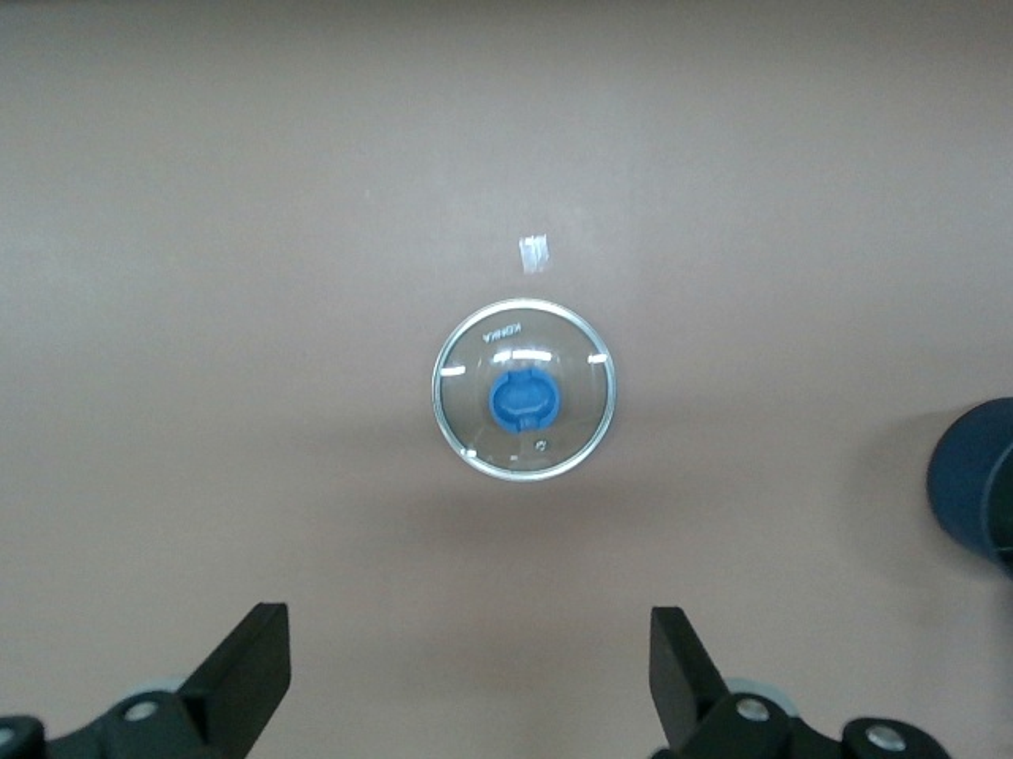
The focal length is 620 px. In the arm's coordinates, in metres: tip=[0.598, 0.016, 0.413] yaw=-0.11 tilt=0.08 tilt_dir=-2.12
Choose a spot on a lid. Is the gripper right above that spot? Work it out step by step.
Lid: pixel (523, 391)
Going straight down, the gripper lands at: (514, 386)
Error right in the image ≈ 0.008 m
Error up in the image ≈ -0.004 m
Image right, in the arm's axes = (cos(yaw), sin(yaw)) = (cos(-0.11), sin(-0.11)) = (0.994, -0.110)
Image up, in the arm's axes = (-sin(yaw), cos(yaw)) = (0.110, 0.994)
Move = error right · image right + error up · image up = 0.008 · (0.994, -0.110) + (-0.004) · (0.110, 0.994) = (0.008, -0.005) m
New position = tip + move = (0.598, 0.016) + (0.008, -0.005) = (0.606, 0.011) m
Length of the move = √(0.008² + (-0.005)²) = 0.009 m
Lined up (within 0.02 m)? 0.009 < 0.02, so yes
